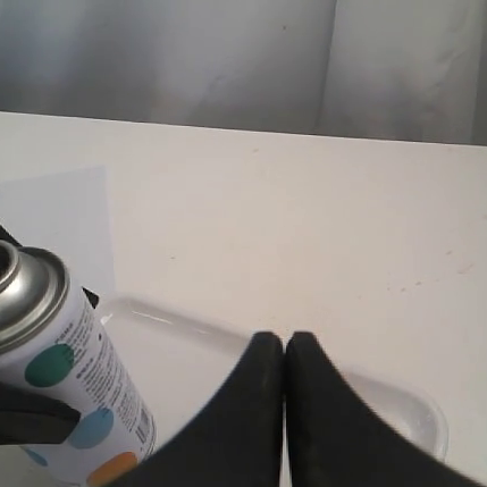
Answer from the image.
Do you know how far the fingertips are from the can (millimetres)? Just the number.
119
